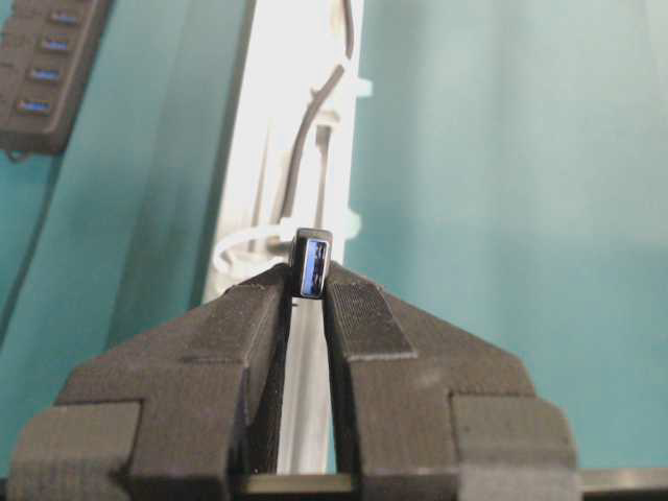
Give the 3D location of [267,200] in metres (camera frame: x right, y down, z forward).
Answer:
(-0.025, -0.018, 0.328)

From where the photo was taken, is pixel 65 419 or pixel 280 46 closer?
pixel 65 419

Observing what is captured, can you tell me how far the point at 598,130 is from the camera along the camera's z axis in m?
0.395

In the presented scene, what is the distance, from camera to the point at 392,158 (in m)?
0.372

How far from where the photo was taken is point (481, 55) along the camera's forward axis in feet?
1.354

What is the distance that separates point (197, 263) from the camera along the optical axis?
32.5 cm

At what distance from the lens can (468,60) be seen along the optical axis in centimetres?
41.0

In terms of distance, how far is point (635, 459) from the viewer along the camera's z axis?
1.014 feet

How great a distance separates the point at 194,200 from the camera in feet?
1.124

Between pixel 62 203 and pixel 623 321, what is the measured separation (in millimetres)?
289

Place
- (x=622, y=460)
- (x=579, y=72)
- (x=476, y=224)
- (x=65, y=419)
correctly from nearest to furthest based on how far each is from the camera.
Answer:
(x=65, y=419) → (x=622, y=460) → (x=476, y=224) → (x=579, y=72)

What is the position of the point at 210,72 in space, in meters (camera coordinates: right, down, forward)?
(-0.062, -0.093, 0.384)

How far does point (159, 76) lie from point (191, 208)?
8.9cm

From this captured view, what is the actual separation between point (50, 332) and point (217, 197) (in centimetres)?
10.3

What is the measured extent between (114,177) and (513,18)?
268mm

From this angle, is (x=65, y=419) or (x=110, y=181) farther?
(x=110, y=181)

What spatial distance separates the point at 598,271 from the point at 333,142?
155 millimetres

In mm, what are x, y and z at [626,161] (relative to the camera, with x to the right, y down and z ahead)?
(178, -43, 387)

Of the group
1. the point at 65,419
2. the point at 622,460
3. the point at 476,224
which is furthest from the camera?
the point at 476,224

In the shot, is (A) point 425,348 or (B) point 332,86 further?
(B) point 332,86

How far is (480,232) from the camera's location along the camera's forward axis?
35.6 centimetres

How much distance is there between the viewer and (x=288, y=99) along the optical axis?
1.170 feet

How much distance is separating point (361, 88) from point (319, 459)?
8.50 inches
